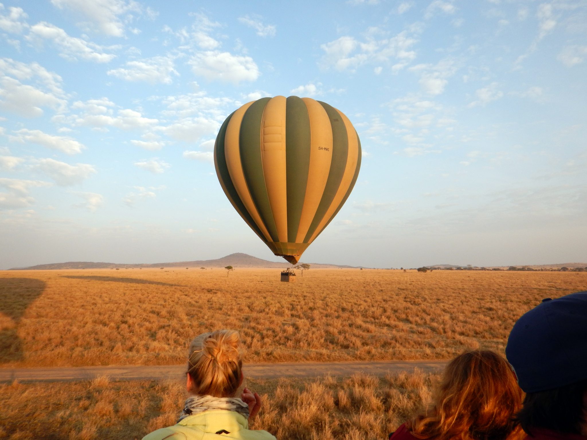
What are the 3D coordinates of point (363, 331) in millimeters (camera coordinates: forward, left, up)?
(14023, -2838, -4570)

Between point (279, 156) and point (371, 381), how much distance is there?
1119 cm

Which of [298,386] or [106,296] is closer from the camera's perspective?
[298,386]

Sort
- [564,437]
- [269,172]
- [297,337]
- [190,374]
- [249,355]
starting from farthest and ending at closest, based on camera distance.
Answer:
[269,172], [297,337], [249,355], [190,374], [564,437]

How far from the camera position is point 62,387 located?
7.68m

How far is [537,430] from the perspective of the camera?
1.30 m

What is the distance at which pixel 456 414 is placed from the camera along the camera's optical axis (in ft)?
5.99

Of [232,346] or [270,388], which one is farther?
[270,388]

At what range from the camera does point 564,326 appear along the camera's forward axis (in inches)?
49.4

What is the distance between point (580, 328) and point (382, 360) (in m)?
10.3

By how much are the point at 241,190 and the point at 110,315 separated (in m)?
8.76

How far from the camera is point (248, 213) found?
18094 mm

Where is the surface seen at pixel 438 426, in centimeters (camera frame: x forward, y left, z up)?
(184, -78, -111)

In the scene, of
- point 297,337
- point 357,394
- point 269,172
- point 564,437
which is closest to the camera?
point 564,437

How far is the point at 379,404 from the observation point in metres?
6.63

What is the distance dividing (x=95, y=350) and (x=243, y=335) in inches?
194

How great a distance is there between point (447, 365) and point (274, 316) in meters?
15.4

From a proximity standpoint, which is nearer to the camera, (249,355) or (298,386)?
(298,386)

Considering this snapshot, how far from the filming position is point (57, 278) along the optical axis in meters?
48.2

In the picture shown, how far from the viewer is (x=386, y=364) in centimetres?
1010

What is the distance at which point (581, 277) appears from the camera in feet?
169

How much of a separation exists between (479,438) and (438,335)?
43.9 ft

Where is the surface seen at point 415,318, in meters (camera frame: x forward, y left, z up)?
(16.81, -5.98, -4.83)
